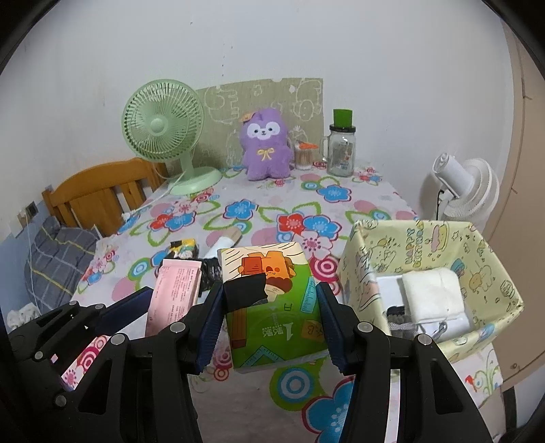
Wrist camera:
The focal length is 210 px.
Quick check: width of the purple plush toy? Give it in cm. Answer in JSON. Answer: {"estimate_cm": 12.7}
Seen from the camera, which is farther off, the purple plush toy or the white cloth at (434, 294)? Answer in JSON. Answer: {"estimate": "purple plush toy"}
